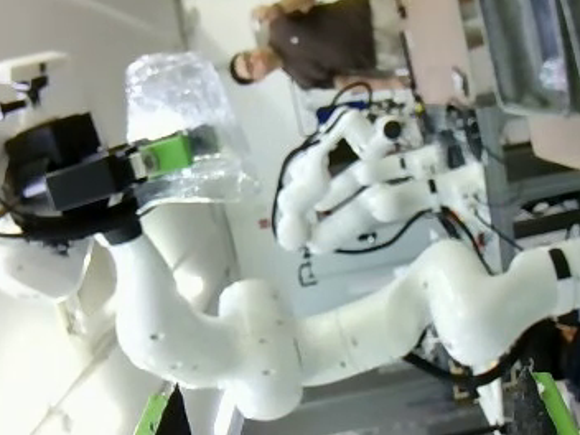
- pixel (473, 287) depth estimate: 83 cm
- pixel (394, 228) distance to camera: 210 cm
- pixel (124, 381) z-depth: 308 cm
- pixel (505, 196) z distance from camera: 186 cm
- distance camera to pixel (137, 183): 44 cm
